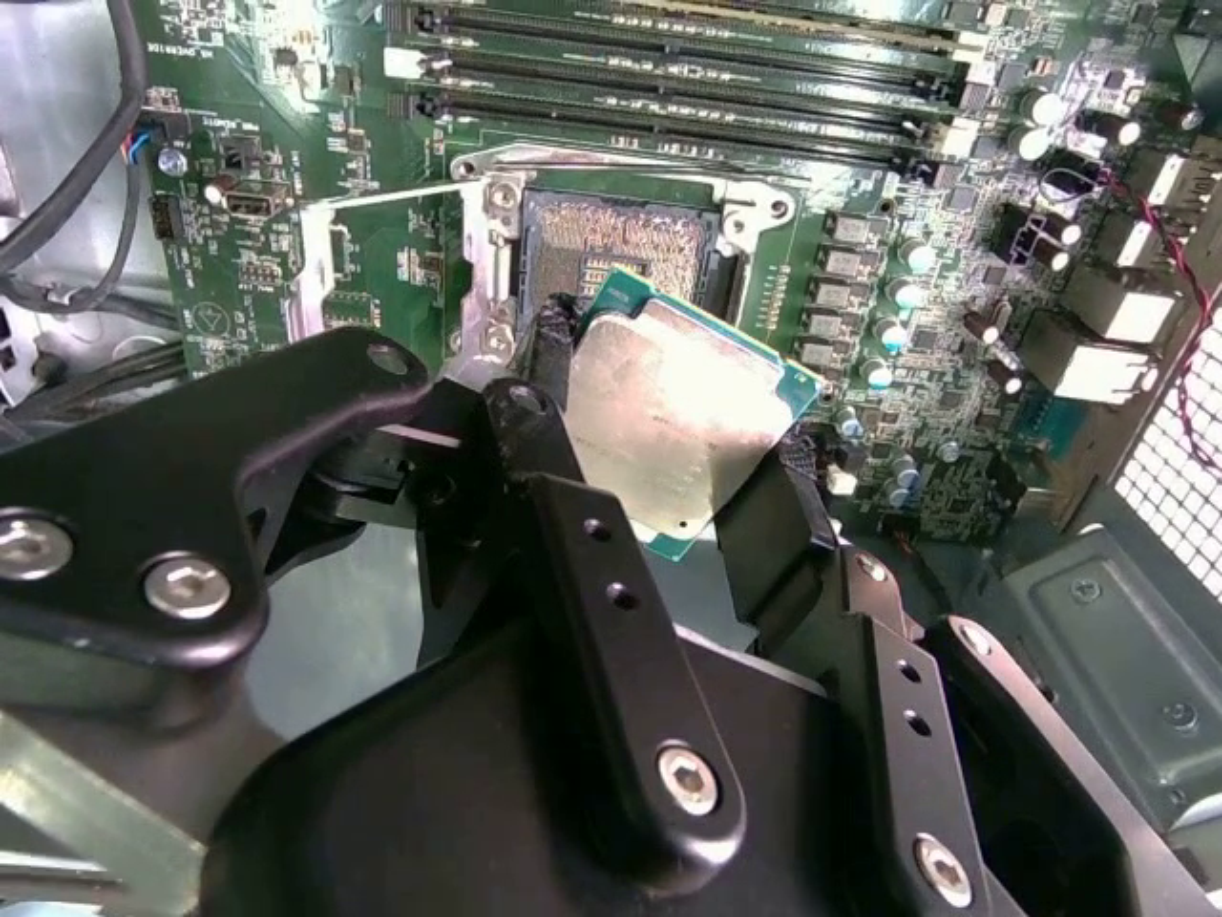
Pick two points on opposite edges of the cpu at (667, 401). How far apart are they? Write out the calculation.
Actual size ≈ 4.3 cm
Edges: (584, 329), (749, 473)
Size in the image = √((749 − 584)² + (473 − 329)²) = 219 px
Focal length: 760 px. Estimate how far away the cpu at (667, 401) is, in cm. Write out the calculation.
Depth = focal length × actual size / size in the image = 760 × 4.3 / 219 = 14.9 cm
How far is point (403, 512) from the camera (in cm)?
11.3
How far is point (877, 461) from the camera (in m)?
0.28
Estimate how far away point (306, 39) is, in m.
0.20
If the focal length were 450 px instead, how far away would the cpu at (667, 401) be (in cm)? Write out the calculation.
Depth = focal length × actual size / size in the image = 450 × 4.3 / 219 = 8.8 cm
